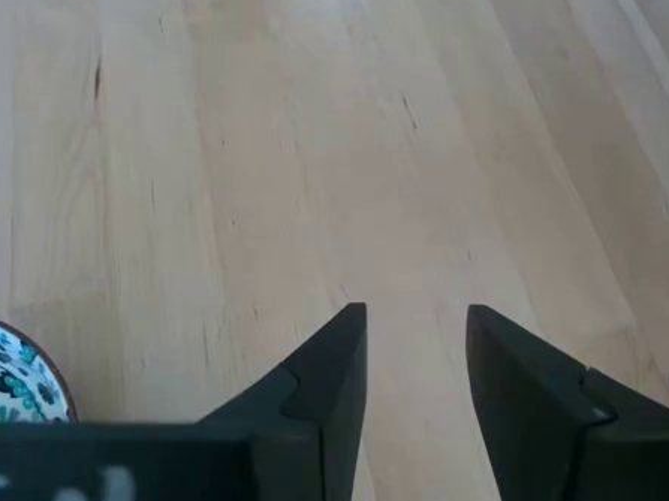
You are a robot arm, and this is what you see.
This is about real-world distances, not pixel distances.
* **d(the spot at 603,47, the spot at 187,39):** 25.6cm
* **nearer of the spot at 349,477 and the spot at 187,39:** the spot at 349,477
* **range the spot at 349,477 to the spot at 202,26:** 29.1cm
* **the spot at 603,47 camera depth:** 29.4cm
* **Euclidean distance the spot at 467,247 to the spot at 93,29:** 25.3cm
